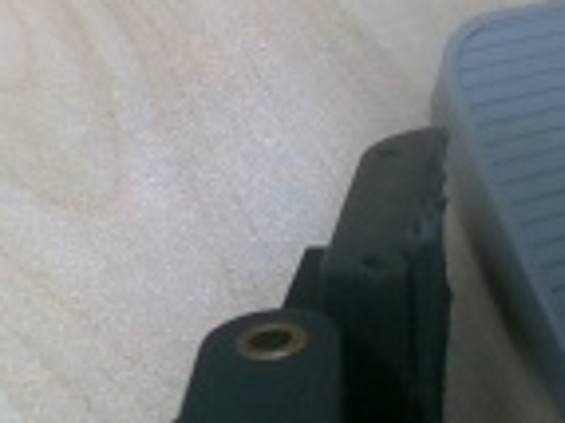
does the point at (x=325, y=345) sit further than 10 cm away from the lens no
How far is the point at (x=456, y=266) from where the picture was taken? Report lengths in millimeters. 114
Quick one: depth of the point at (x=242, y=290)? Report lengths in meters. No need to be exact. 0.12
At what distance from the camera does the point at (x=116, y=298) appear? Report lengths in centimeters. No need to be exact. 12
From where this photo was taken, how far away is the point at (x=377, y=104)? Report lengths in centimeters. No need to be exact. 13
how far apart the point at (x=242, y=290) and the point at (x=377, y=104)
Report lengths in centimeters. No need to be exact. 4
